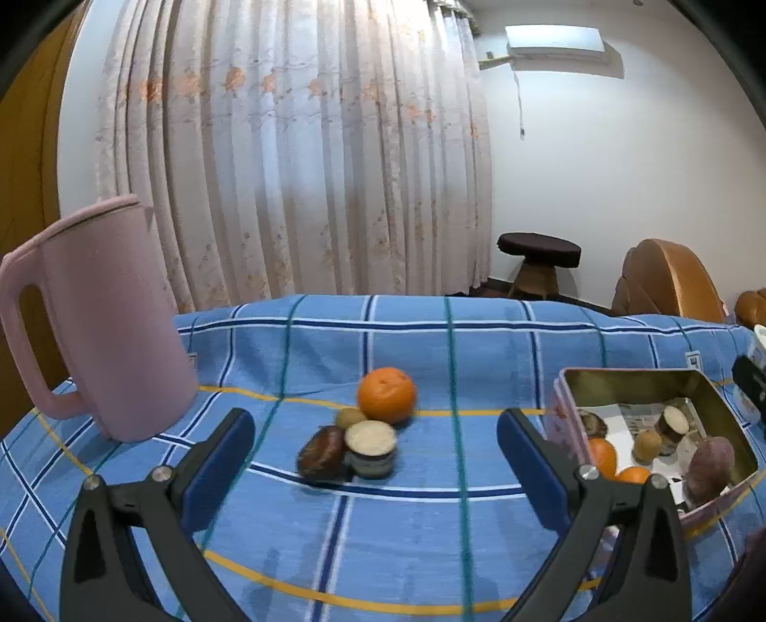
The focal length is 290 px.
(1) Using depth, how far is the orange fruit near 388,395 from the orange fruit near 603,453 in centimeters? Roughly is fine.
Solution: 16 cm
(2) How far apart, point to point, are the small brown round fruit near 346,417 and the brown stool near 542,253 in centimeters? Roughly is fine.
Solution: 182 cm
